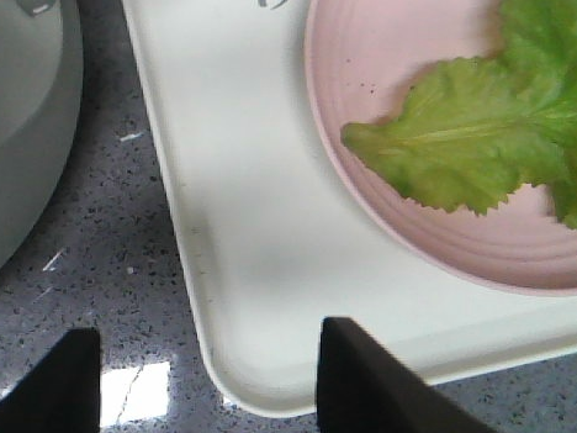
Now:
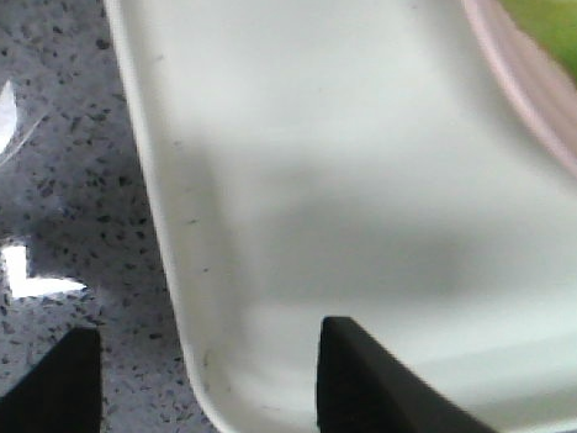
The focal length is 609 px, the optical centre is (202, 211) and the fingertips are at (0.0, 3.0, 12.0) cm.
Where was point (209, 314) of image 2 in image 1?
[213, 326]
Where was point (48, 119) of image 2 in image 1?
[123, 218]
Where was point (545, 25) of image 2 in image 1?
[380, 165]
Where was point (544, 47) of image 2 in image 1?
[381, 176]
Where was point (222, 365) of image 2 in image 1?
[222, 357]
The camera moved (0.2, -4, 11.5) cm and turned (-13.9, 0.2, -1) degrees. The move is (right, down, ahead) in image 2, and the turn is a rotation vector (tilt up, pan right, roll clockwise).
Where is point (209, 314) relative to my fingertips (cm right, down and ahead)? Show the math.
Match in image 1: (213, 326)
Lens distortion: small
Without the rotation = (213, 326) rotated by (13.9, -0.2, 1) degrees = (210, 177)
Shift in y = 177 − 314 = -137 px
Pixels from centre = 177 − 211 = -34 px
Depth = (focal length × move down − pixels from centre × move ahead) / shift = (609 × (-4) − (-34) × 11.5) / (-137) = (-2436 − (-391)) / (-137) = -2045 / (-137) = 14.9 cm
Right of the camera = (x − centre x) × depth / focal length = (209 − 202) × 14.9 / 609 = 0.2 cm
Down from the camera = (y − centre y) × depth / focal length = (314 − 211) × 14.9 / 609 = 2.5 cm
From the fingertips = (right, down, depth) − fingertips = (0.2, 2.5, 14.9) − (0.0, 3.0, 12.0) = (0.2, -0.5, 2.9) cm
If I closed now, would that point be between the fingertips? no
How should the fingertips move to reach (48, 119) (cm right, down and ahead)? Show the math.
Match in image 1: (123, 218)
Lens distortion: small
Without the rotation = (123, 218) rotated by (13.9, -0.2, 1) degrees = (120, 66)
Shift in x = 120 − 48 = 72 px
Pixels from centre = 120 − 202 = -82 px
Depth = (focal length × move right − pixels from centre × move ahead) / shift = (609 × 0.2 − (-82) × 11.5) / 72 = (121.8 − (-943)) / 72 = 1064.8 / 72 = 14.8 cm
Right of the camera = (x − centre x) × depth / focal length = (48 − 202) × 14.8 / 609 = -3.7 cm
Down from the camera = (y − centre y) × depth / focal length = (119 − 211) × 14.8 / 609 = -2.2 cm
From the fingertips = (right, down, depth) − fingertips = (-3.7, -2.2, 14.8) − (0.0, 3.0, 12.0) = (-3.7, -5.2, 2.8) cm
If I closed now, would that point be between the fingertips? no
